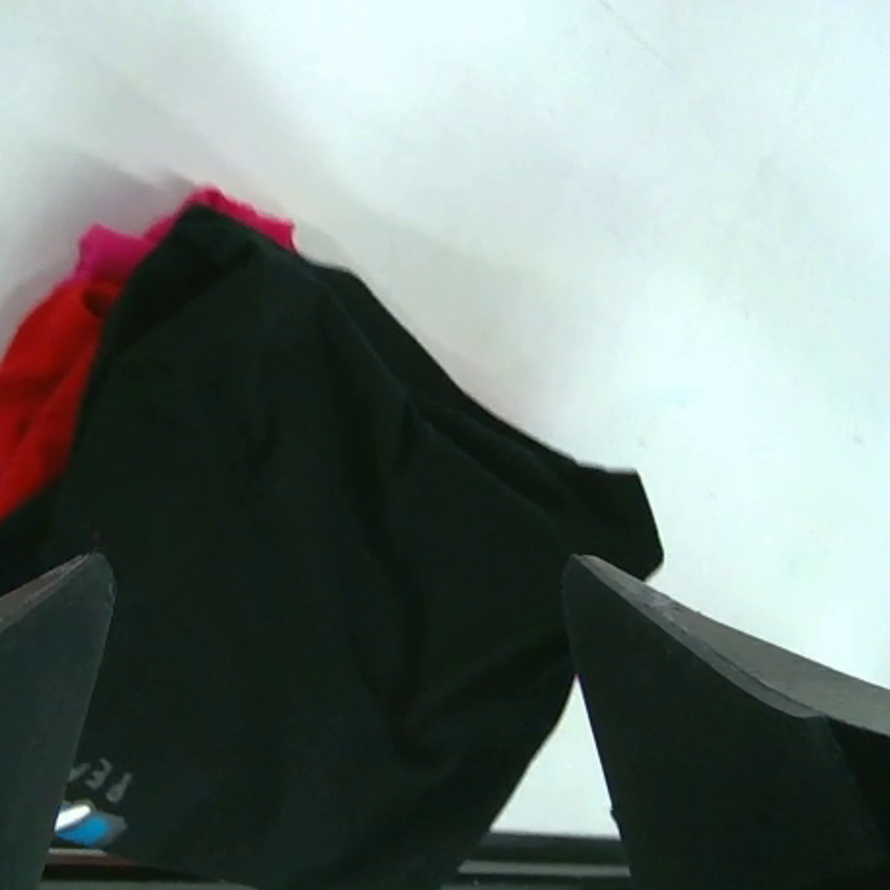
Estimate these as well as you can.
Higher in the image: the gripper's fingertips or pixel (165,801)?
the gripper's fingertips
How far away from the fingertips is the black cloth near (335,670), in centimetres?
roughly 15 centimetres
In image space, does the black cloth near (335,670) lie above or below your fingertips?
below
